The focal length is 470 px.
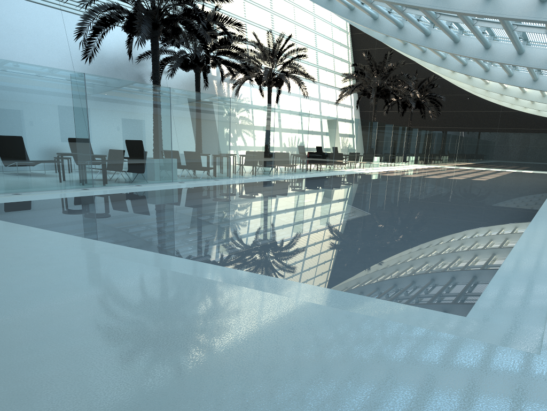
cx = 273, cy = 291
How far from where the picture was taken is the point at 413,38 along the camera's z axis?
15123 millimetres

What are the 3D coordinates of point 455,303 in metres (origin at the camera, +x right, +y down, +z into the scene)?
(1.62, 0.10, 4.14)

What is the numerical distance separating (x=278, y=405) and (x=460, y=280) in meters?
3.26

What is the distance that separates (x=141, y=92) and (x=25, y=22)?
300 inches

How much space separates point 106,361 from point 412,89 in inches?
1214

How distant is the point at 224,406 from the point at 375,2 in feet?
45.4

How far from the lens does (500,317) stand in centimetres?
379

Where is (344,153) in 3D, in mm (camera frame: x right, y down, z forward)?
(3692, -7156, 24113)

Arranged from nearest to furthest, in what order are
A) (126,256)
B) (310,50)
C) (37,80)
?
1. (126,256)
2. (37,80)
3. (310,50)

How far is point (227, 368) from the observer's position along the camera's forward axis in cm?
269

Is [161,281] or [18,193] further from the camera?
[18,193]

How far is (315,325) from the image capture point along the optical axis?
11.1 ft

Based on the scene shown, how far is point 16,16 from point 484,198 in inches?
653

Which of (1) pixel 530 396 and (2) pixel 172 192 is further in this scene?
(2) pixel 172 192

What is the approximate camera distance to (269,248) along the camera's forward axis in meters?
6.02

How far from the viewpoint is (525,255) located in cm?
616

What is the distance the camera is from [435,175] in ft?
79.1

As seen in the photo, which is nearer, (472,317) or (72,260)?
(472,317)

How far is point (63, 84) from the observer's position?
1057 cm

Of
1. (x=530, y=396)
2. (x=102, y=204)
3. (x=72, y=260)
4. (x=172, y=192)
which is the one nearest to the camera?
(x=530, y=396)

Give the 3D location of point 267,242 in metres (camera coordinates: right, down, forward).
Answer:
(-0.08, -0.69, 6.37)

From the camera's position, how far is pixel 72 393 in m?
2.36

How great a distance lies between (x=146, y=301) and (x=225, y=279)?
3.16ft
